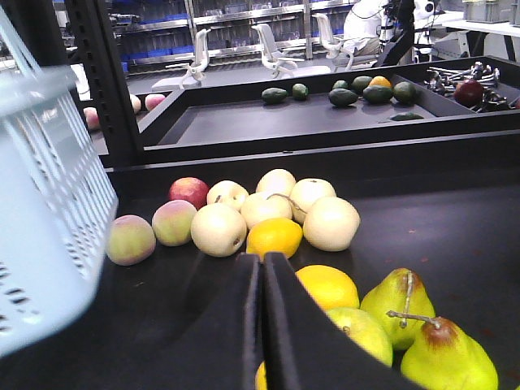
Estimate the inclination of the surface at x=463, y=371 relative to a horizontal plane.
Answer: 61 deg
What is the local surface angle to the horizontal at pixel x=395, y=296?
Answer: 43 deg
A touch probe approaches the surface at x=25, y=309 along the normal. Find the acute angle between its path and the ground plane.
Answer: 7 deg
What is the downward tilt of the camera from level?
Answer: 27 deg
